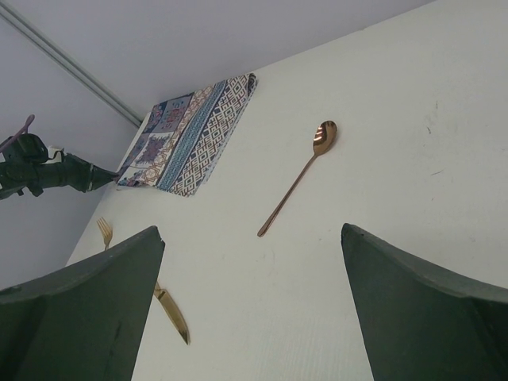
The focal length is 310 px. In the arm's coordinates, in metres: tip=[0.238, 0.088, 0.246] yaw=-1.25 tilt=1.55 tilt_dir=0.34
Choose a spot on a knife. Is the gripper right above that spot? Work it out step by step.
Knife: pixel (161, 294)
Going straight down, the gripper lands at: (383, 335)
Error right in the picture ≈ -0.336 m
Error up in the picture ≈ 0.106 m
Picture right, in the arm's axes = (cos(yaw), sin(yaw)) = (cos(-1.25), sin(-1.25)) = (0.315, -0.949)
Picture up, in the arm's axes = (-sin(yaw), cos(yaw)) = (0.949, 0.315)
Move = error right × picture right + error up × picture up = -0.336 × (0.315, -0.949) + 0.106 × (0.949, 0.315) = (-0.005, 0.352) m
Goal = tip + move = (0.238, 0.088) + (-0.005, 0.352) = (0.233, 0.440) m
Length of the move = √((-0.005)² + 0.352²) = 0.352 m
Lined up (within 0.02 m)? 0.352 ≥ 0.02, so no
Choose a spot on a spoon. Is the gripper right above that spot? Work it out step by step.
Spoon: pixel (325, 135)
Going straight down, the gripper lands at: (383, 335)
Error right in the picture ≈ -0.011 m
Error up in the picture ≈ 0.279 m
Picture right, in the arm's axes = (cos(yaw), sin(yaw)) = (cos(-1.25), sin(-1.25)) = (0.315, -0.949)
Picture up, in the arm's axes = (-sin(yaw), cos(yaw)) = (0.949, 0.315)
Move = error right × picture right + error up × picture up = -0.011 × (0.315, -0.949) + 0.279 × (0.949, 0.315) = (0.261, 0.098) m
Goal = tip + move = (0.238, 0.088) + (0.261, 0.098) = (0.499, 0.186) m
Length of the move = √(0.261² + 0.098²) = 0.279 m
Lined up (within 0.02 m)? 0.279 ≥ 0.02, so no
